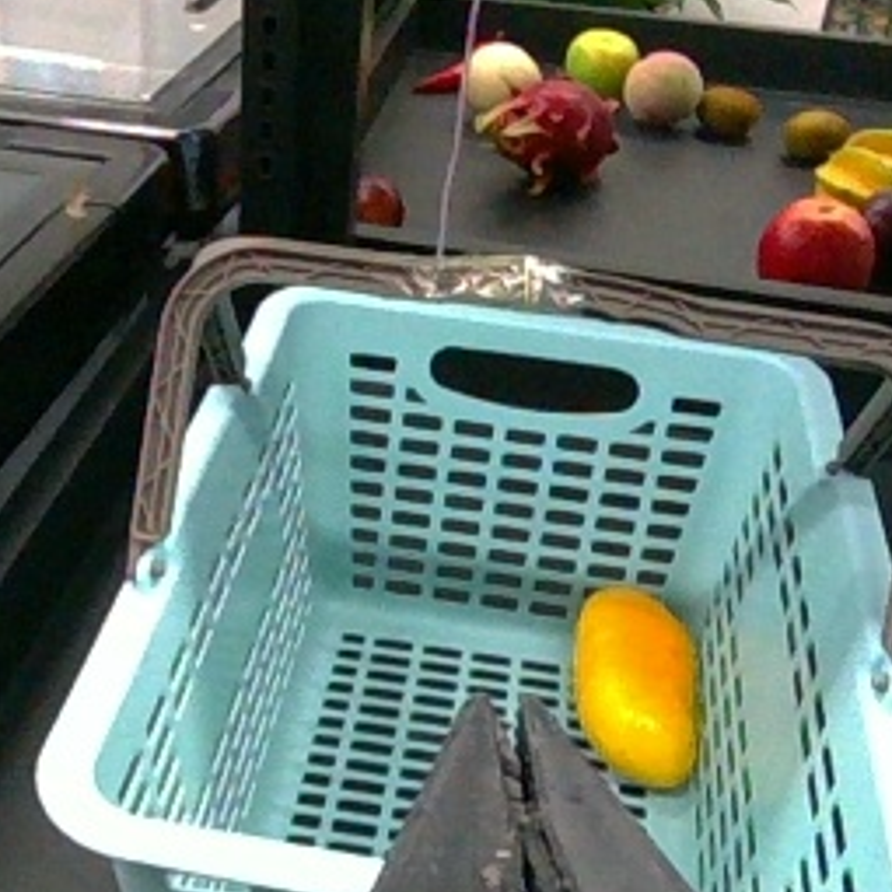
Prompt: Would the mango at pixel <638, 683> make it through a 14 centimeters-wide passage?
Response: yes

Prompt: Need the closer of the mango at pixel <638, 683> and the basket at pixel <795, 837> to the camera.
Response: the basket

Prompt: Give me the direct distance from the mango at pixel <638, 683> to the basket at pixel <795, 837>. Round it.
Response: 0.18 meters

